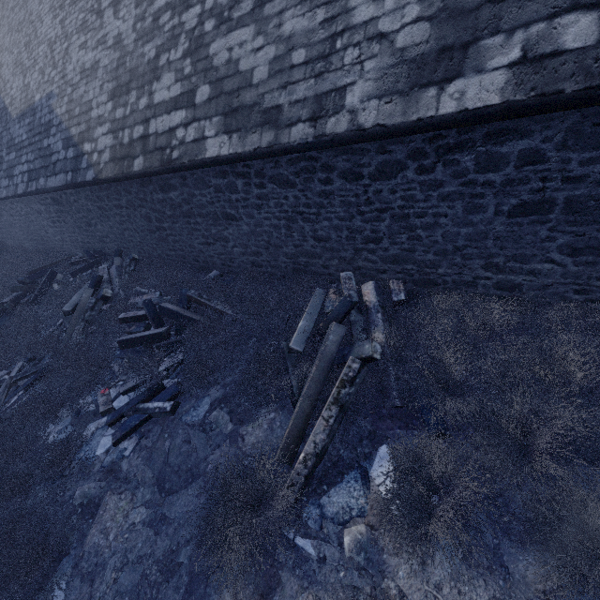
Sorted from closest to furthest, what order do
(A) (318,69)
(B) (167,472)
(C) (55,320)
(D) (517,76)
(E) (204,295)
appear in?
(D) (517,76) → (A) (318,69) → (B) (167,472) → (E) (204,295) → (C) (55,320)

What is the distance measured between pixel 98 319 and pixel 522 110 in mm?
8426

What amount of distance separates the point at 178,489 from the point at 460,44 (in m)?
6.04

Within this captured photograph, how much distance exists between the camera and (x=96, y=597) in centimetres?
342

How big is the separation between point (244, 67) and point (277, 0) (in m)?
0.93

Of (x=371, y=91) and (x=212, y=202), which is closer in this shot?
(x=371, y=91)

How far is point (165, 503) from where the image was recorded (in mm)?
3984

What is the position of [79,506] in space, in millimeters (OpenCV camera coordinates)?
(-3131, 2931, 4254)

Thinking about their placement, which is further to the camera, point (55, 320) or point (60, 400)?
point (55, 320)

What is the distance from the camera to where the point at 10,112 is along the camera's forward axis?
33.7 ft

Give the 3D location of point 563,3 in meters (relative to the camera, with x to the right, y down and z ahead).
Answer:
(2.17, -2.44, 2.46)

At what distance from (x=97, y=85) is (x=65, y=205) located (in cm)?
393

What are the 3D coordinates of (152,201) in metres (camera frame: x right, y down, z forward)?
(-3.30, -2.21, 6.71)

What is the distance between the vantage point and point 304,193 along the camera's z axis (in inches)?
182

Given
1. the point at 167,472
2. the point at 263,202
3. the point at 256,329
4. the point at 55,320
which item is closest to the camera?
the point at 167,472

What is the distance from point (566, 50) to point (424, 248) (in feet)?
7.60

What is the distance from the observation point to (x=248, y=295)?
6.16 metres

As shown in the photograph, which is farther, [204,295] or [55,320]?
[55,320]

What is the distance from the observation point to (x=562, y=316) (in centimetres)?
372

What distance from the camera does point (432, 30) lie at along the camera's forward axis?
3008 mm

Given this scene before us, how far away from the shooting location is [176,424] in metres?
4.78

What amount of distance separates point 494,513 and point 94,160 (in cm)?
928

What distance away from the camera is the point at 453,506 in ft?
9.07
